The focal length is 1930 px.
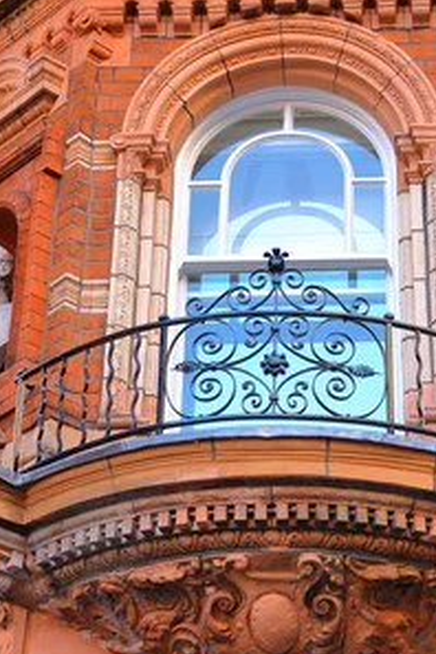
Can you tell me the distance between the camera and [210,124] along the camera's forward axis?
12447 millimetres

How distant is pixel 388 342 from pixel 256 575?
150 centimetres

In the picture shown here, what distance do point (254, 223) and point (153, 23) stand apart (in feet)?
4.94

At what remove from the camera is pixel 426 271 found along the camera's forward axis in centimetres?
1144

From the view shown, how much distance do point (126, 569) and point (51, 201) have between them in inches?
115

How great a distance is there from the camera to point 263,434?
9.80 m

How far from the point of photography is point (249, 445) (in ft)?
32.2

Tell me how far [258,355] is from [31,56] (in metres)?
3.09

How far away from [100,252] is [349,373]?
217 cm

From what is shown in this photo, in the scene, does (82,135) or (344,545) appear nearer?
(344,545)

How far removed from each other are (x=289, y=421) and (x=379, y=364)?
1149 millimetres

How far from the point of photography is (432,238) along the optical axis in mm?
11485

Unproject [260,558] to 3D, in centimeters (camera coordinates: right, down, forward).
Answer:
(22, 118, 992)

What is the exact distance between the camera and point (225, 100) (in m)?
12.4

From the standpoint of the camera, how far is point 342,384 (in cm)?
1056

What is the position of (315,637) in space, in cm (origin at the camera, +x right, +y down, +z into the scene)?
(50, 159, 996)

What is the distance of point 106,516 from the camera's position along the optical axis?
998cm

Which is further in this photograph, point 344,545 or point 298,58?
point 298,58

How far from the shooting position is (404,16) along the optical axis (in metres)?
12.4

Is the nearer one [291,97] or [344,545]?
[344,545]

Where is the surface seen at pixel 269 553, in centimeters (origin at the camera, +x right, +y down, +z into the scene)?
(26, 115, 990)
